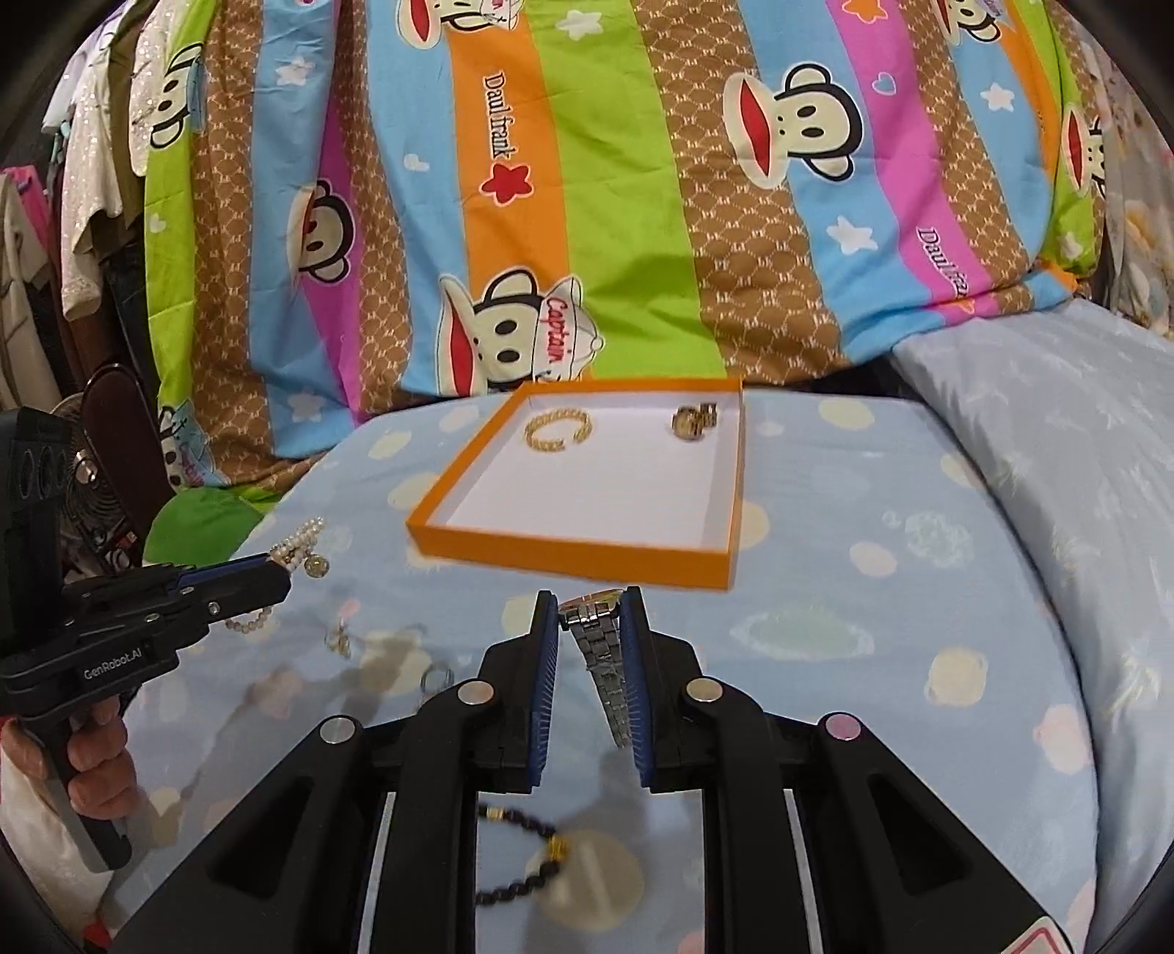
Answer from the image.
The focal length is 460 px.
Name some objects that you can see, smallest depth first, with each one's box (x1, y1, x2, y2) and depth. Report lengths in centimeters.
1. orange box lid: [406, 379, 745, 589], 24.1 cm
2. gold earring: [324, 619, 351, 659], 25.4 cm
3. gold earring: [671, 406, 704, 442], 34.8 cm

